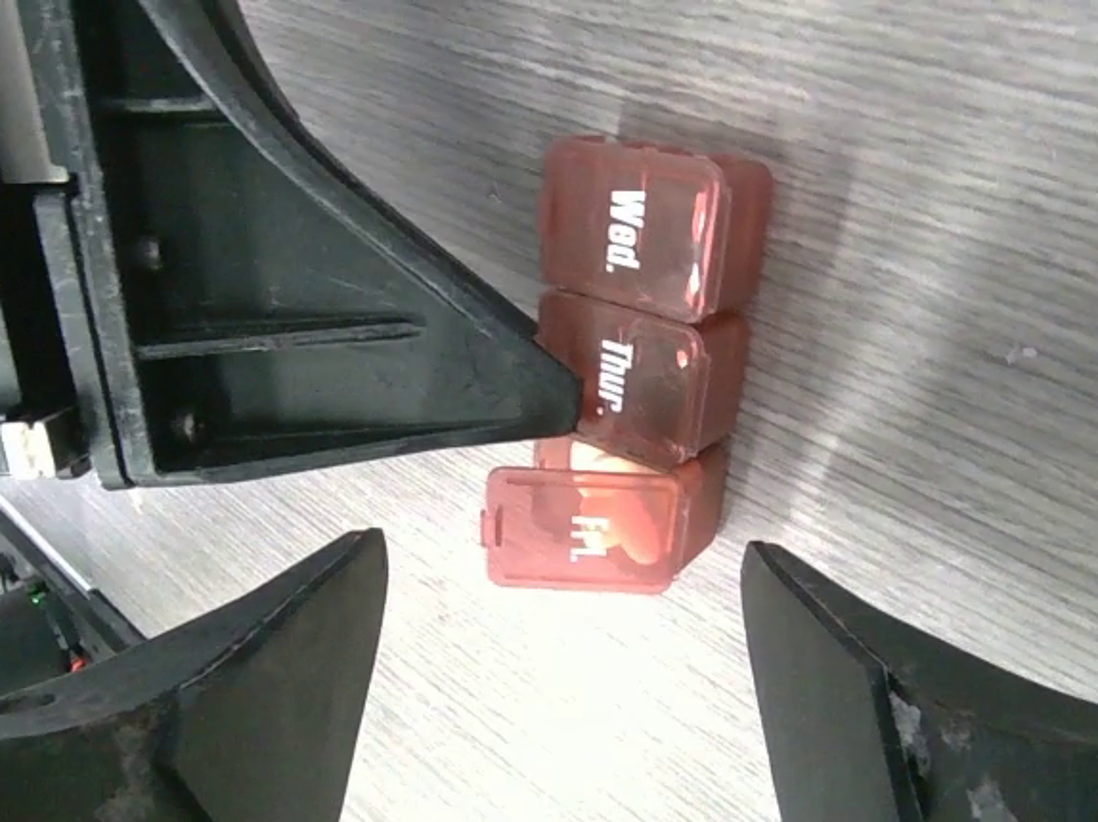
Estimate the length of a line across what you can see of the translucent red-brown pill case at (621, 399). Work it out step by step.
Real size ~ 8.6 cm
Edge pixels: (587, 589), (667, 145)
Apparent size = sqrt((667 - 587)**2 + (589 - 145)**2) = 451 px
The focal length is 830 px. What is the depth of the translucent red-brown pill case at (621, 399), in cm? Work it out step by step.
Distance from the camera = focal length * real size / apparent size = 830 * 8.6 / 451 = 15.8 cm
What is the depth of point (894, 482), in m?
0.158
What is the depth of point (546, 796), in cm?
26.5
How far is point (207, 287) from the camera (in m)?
0.143
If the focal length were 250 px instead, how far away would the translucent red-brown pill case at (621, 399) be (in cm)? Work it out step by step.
Distance from the camera = focal length * real size / apparent size = 250 * 8.6 / 451 = 4.8 cm
